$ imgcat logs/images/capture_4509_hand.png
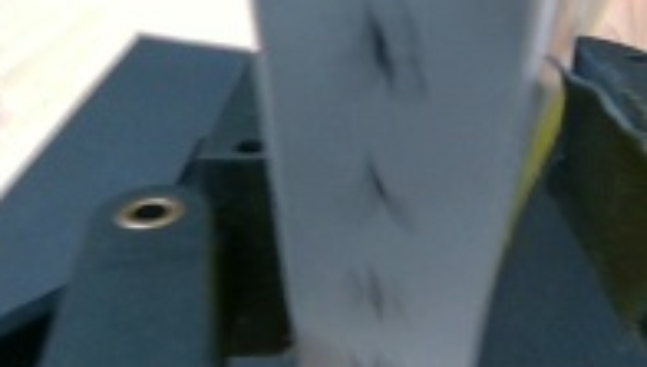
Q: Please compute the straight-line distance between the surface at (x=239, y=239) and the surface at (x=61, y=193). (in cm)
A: 14.8 centimeters
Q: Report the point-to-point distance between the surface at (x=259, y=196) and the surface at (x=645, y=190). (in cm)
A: 4.3 centimeters
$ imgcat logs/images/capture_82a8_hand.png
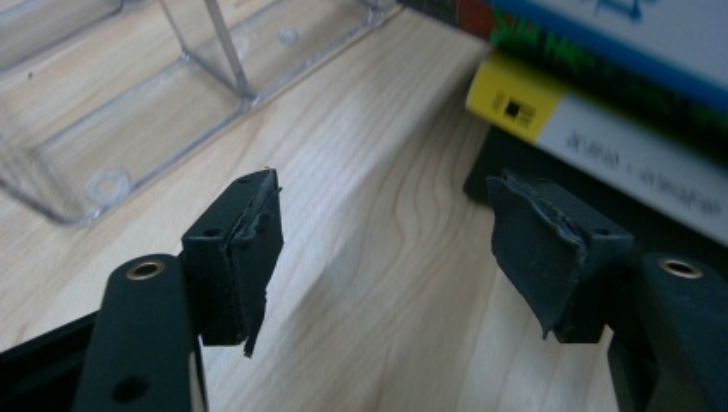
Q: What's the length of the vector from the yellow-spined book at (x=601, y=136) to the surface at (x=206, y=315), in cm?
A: 9.4 centimeters
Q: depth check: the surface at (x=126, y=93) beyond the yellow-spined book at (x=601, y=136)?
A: yes
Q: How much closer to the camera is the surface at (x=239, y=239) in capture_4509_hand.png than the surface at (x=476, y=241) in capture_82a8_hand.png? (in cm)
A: 4.1 centimeters
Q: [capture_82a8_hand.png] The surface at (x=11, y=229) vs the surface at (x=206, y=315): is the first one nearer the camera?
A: no
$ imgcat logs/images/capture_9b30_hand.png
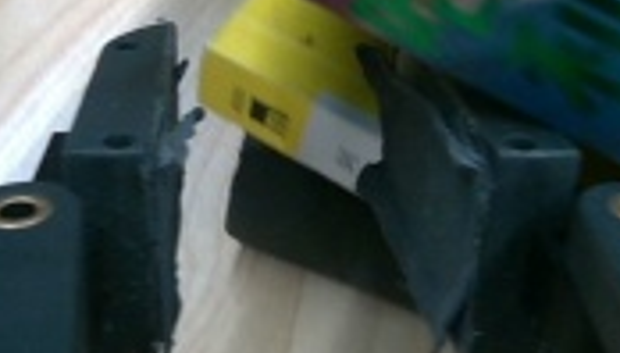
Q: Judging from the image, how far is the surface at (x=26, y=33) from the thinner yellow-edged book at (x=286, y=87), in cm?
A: 10.3 centimeters
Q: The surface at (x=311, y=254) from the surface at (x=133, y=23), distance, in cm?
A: 8.5 centimeters
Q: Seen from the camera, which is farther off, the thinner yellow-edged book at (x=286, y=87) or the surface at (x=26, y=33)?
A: the surface at (x=26, y=33)
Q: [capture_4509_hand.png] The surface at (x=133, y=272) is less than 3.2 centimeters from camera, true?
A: no
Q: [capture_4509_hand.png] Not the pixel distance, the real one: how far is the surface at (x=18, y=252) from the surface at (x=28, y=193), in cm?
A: 2.2 centimeters
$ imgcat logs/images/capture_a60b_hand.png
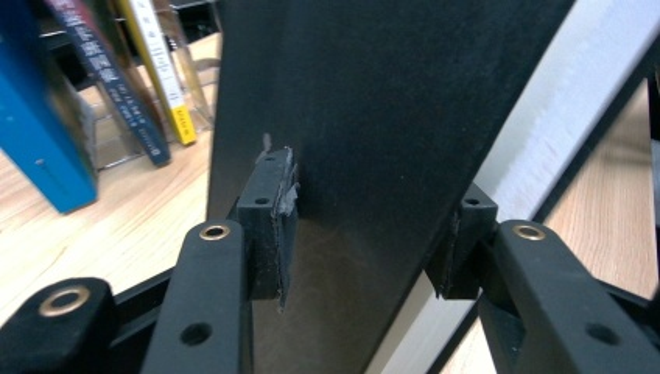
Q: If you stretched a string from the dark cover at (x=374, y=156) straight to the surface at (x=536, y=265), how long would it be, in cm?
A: 4.0 centimeters
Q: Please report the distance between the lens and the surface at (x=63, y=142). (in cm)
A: 25.5 centimeters
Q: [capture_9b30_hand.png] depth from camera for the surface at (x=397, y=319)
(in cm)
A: 16.4 centimeters
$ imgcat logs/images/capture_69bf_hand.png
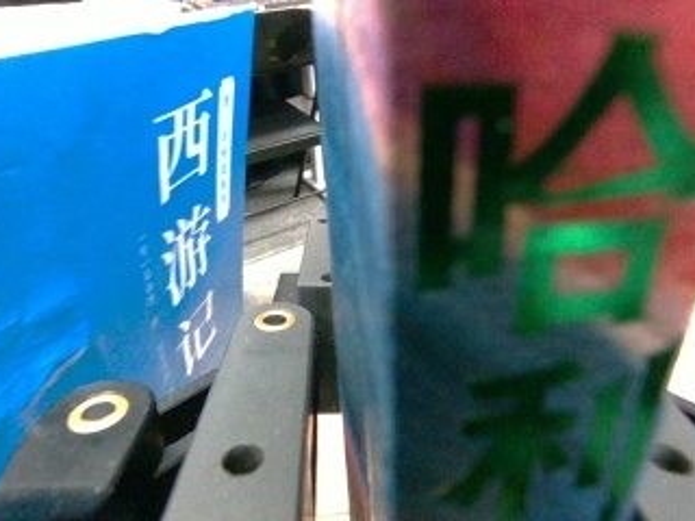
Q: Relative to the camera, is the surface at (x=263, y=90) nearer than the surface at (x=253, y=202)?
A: yes
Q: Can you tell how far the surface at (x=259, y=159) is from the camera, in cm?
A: 138.2 centimeters
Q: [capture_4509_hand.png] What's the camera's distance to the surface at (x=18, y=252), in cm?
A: 20.4 centimeters
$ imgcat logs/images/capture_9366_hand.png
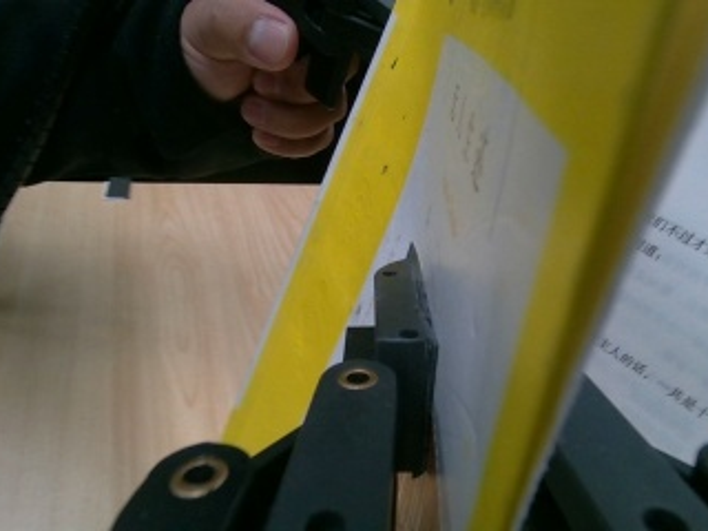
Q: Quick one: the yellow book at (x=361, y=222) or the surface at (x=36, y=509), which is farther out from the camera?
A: the surface at (x=36, y=509)
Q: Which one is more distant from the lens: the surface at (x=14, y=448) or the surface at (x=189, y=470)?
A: the surface at (x=14, y=448)
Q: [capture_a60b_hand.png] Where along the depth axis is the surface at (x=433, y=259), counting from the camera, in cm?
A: 8.5 centimeters
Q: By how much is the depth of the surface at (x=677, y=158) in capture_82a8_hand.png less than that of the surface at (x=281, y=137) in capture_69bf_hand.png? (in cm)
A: 135.5 centimeters
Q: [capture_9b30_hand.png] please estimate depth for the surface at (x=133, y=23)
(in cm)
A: 20.0 centimeters
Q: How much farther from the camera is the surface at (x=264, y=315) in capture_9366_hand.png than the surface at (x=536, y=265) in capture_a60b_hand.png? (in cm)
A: 32.2 centimeters
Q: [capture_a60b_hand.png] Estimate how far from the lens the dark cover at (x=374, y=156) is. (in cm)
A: 8.2 centimeters
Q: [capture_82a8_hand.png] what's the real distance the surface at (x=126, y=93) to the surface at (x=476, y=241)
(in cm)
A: 15.9 centimeters
